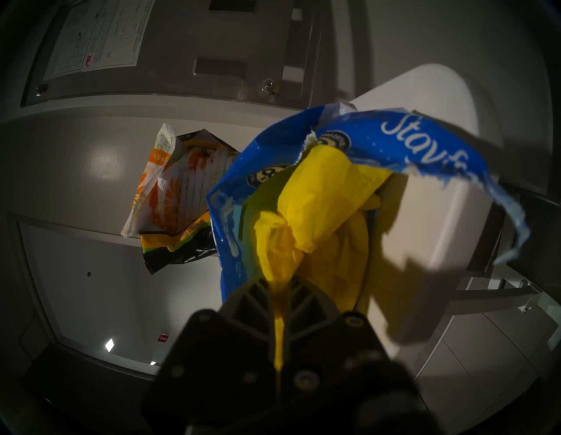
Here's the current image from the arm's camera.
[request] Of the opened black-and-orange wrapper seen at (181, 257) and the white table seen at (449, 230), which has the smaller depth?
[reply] white table
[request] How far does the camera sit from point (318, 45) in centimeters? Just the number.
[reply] 32.9
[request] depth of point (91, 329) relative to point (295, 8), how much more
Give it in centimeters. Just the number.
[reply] 196.2
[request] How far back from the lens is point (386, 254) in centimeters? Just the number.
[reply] 11.0
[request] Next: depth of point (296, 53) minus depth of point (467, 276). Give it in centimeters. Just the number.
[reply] -55.4
